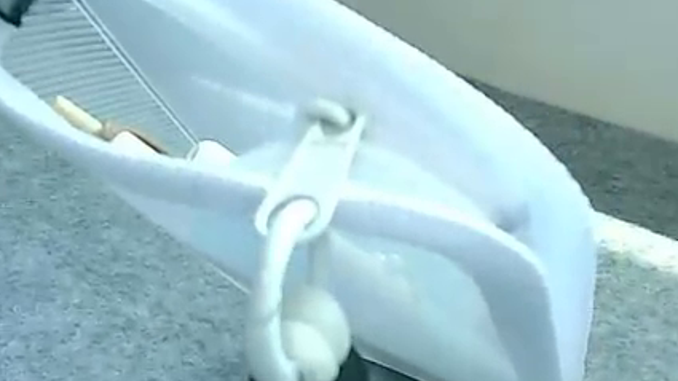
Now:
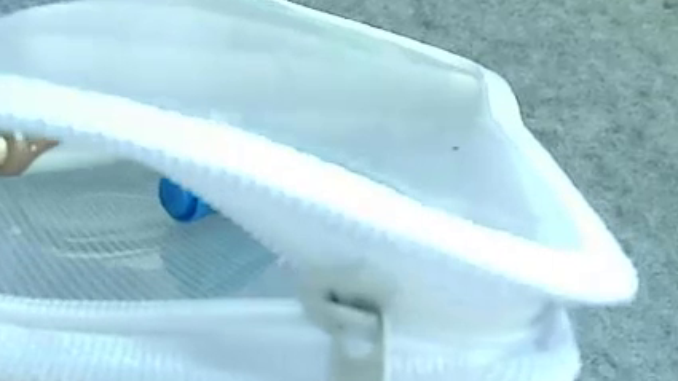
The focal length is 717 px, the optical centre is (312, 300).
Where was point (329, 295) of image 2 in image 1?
moved
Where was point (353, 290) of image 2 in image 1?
moved
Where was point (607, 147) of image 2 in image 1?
out of view
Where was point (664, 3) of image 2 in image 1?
out of view
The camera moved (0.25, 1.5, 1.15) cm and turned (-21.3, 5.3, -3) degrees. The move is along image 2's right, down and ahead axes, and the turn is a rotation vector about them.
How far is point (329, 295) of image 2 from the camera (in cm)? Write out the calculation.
Match in image 1: it moved, so can't triangulate
Depth ≈ 8.1 cm
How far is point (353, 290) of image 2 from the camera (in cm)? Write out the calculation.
Match in image 1: it moved, so can't triangulate
Depth ≈ 8.0 cm
